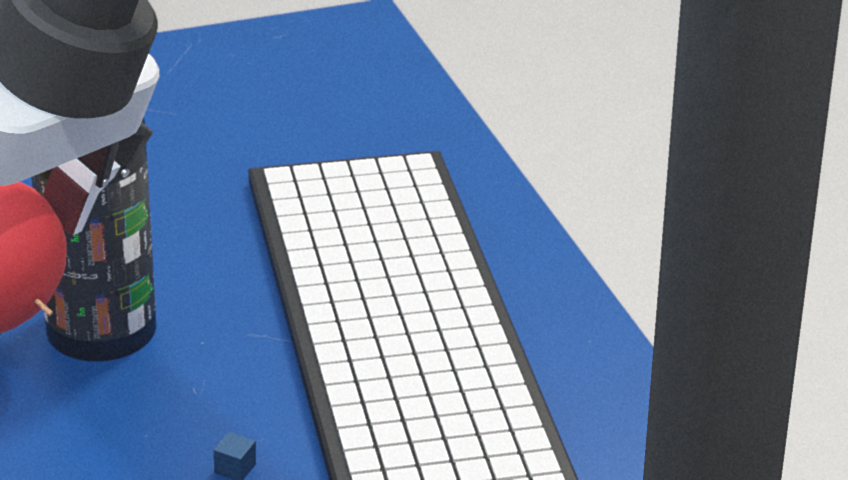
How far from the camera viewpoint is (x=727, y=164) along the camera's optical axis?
1.831ft

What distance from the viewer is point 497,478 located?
1.065 m

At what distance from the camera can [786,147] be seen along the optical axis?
55.5 centimetres

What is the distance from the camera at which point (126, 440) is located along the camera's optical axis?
110.5 cm

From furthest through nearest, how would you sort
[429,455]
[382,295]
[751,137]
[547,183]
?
[547,183], [382,295], [429,455], [751,137]

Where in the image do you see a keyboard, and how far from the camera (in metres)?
(401,325), 1.171 metres

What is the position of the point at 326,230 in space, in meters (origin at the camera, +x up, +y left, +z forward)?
(0.006, 0.061, 1.249)

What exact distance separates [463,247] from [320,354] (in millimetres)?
139

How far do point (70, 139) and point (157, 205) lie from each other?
397 millimetres

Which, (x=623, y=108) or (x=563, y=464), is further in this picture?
(x=623, y=108)

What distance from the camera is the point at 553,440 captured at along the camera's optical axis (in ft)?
3.595

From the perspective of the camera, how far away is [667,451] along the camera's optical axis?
24.54 inches

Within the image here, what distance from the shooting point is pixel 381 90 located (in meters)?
1.425

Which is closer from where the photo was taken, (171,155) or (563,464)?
(563,464)

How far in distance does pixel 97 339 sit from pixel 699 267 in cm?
63.4

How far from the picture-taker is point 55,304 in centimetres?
114.7

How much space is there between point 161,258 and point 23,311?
0.292m

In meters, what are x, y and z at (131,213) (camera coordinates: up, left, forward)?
(0.015, 0.164, 1.116)
